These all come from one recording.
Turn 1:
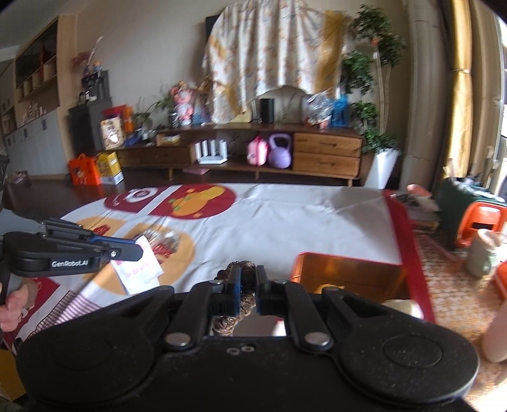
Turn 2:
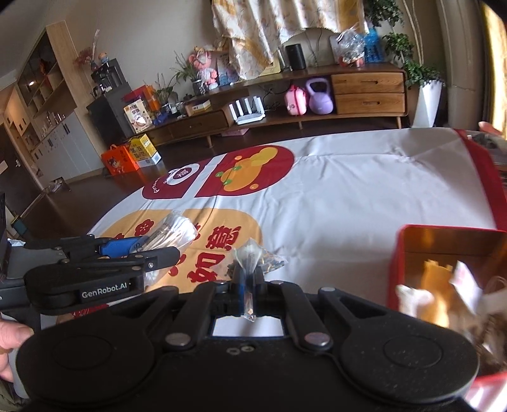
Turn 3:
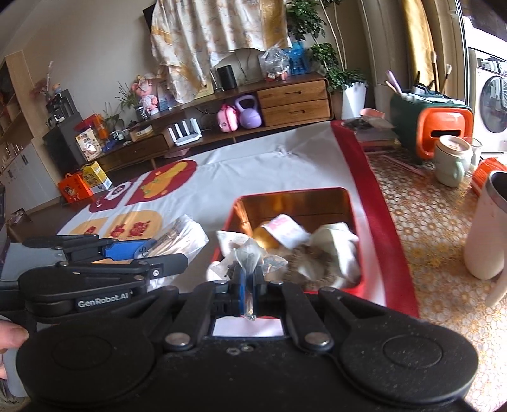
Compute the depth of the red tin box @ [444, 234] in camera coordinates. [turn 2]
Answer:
Looks like 0.21 meters.
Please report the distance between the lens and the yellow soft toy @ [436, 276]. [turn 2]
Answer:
About 0.18 meters from the camera.
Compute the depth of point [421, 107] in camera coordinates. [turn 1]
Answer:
Somewhere near 1.18 meters.
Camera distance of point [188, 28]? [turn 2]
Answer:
Around 1.48 meters.
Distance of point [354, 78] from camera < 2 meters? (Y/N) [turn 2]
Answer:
Y
